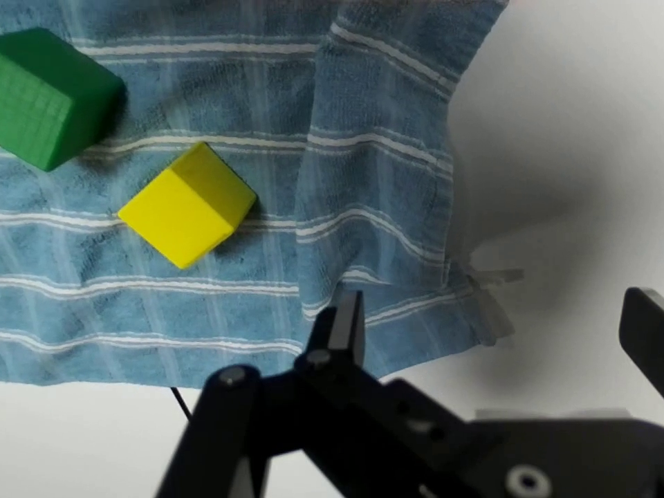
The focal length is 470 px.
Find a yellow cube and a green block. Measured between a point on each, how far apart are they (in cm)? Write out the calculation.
Yellow cube: pixel (185, 213), depth ≈ 27.5 cm
Green block: pixel (40, 94), depth ≈ 24.1 cm
Offset across the image ≈ 8.2 cm
Depth offset = 27.5 - 24.1 = 3.4 cm
Straight-line distance = √(offset across the image² + depth offset²) = √(8.2² + 3.4²) = 8.9 cm
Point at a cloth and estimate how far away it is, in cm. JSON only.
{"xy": [274, 56], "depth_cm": 27.2}
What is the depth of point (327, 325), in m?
0.133
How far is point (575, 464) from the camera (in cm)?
7.7
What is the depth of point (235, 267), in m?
0.353
